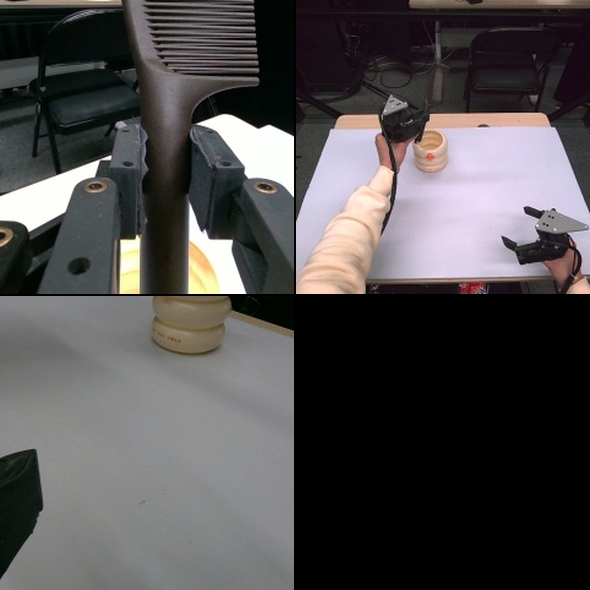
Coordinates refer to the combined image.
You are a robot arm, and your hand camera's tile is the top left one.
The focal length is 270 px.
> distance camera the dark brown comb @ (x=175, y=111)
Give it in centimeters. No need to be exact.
10 centimeters.
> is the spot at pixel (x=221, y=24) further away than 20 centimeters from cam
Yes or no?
No.
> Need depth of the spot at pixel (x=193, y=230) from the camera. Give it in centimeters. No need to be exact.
31 centimeters.
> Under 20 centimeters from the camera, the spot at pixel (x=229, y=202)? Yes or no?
Yes.
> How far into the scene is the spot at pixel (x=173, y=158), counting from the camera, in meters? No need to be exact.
0.10 meters.
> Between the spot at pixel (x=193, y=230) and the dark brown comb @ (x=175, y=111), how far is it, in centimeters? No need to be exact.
24 centimeters.
